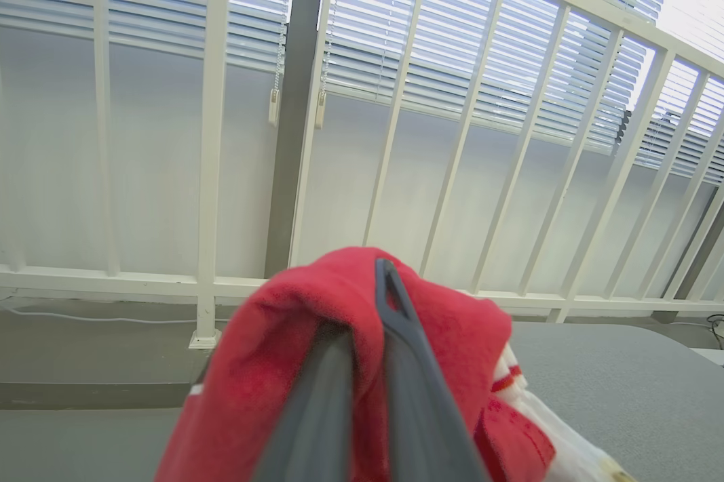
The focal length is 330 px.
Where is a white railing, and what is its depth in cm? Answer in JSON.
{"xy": [214, 287], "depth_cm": 82.0}
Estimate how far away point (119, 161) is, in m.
0.871
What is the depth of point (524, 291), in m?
1.078
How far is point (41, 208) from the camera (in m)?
0.876
